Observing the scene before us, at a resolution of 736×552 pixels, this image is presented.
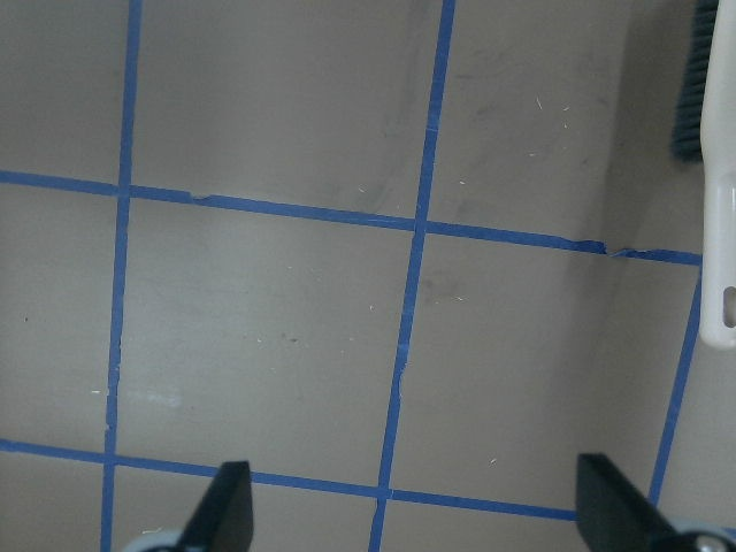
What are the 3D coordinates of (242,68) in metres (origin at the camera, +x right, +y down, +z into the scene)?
(-0.100, -0.164, 0.419)

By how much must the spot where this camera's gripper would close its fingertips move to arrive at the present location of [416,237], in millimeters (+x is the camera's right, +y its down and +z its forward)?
(27, -91, 277)

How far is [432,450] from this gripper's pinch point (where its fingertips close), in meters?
0.323

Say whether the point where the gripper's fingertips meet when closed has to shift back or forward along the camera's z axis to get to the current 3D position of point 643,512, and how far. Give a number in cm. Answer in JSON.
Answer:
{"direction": "back", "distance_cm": 4.7}

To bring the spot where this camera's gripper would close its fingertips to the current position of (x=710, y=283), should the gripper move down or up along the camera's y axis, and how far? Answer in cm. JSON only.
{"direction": "up", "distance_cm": 5.4}

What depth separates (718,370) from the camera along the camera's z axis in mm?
450

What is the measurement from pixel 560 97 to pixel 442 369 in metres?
0.240

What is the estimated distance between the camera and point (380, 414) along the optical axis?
462 mm

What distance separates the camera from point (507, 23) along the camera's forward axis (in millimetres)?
409

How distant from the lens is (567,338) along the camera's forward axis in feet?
1.471

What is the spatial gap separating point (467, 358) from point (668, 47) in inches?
11.42

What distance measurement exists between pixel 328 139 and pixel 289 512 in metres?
0.328

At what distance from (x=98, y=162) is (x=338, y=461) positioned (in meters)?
0.322

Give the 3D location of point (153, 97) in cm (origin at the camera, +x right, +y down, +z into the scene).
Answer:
(-17.2, -14.4, 42.3)

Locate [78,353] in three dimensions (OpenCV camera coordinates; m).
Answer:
(-0.251, 0.065, 0.459)

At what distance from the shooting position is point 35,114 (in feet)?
1.402

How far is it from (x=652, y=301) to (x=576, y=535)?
0.220 meters

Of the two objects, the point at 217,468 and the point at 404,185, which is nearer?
the point at 404,185

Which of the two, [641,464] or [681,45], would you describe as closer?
[681,45]

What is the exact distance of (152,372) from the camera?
46.0 centimetres

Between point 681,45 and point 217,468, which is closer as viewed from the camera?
point 681,45

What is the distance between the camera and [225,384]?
461 mm

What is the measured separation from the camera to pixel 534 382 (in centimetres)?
45.5

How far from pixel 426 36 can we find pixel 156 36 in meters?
0.210

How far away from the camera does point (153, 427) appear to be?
1.538 feet
